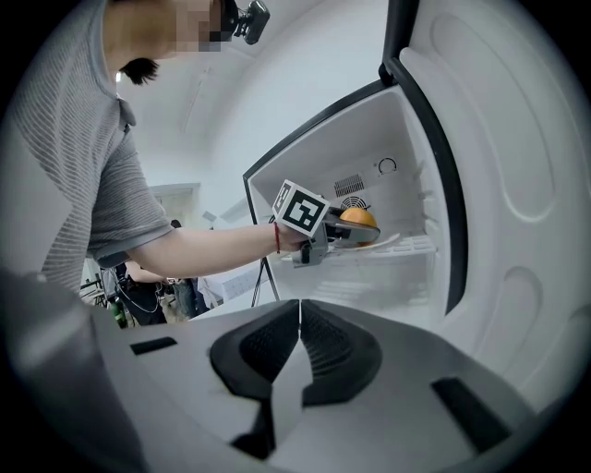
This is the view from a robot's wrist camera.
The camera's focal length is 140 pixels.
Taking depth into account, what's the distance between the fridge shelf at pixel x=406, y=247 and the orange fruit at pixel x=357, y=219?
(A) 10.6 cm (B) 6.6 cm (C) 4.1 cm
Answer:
A
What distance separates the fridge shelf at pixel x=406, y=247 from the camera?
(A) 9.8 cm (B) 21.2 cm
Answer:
B
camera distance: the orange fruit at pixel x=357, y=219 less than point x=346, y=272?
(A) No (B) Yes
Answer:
B
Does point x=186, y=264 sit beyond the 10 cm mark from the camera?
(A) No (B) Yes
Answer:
B
